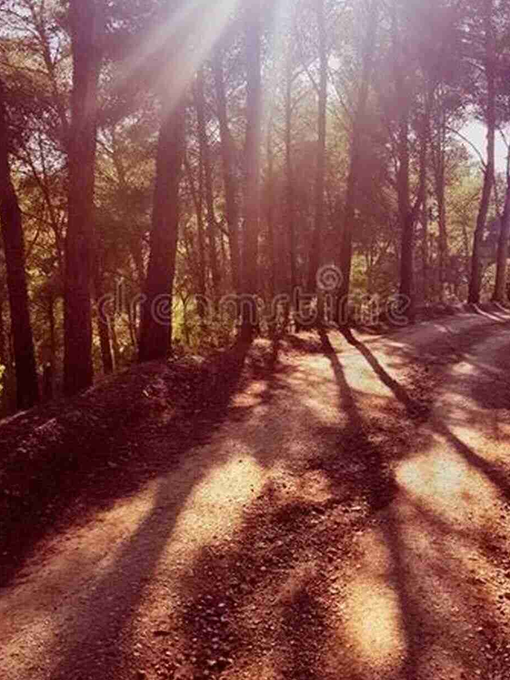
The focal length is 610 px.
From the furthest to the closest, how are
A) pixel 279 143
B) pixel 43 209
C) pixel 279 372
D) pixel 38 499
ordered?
1. pixel 279 143
2. pixel 43 209
3. pixel 279 372
4. pixel 38 499

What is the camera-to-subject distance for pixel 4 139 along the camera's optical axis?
1027cm

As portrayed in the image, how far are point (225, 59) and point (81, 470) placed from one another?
16.6 m

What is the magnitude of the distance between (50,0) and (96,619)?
18.0m

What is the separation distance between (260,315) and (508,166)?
16.3m

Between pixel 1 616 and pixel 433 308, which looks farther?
pixel 433 308

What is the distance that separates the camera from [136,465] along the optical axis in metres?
6.99

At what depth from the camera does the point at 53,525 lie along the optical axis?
5.71 m

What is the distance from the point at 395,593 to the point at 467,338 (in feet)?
34.4

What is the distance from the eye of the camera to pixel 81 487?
6419 millimetres

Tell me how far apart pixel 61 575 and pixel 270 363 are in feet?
24.5

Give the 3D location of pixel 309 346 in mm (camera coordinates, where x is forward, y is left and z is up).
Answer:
(13837, -1252, -144)

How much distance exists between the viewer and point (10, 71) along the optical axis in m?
18.1

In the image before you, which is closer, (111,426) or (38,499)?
(38,499)

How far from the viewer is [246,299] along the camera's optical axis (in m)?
14.4

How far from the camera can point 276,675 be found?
12.7 ft

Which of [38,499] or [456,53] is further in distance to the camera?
[456,53]

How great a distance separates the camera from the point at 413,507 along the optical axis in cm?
588

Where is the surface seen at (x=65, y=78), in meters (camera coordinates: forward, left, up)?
(18.96, 6.05, 8.37)

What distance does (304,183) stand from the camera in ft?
103

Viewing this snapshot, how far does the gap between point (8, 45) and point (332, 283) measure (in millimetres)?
15351

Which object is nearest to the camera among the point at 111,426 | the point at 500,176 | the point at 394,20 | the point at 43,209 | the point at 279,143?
the point at 111,426

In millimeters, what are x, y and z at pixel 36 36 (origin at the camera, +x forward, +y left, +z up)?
(17484, 6461, 8979)
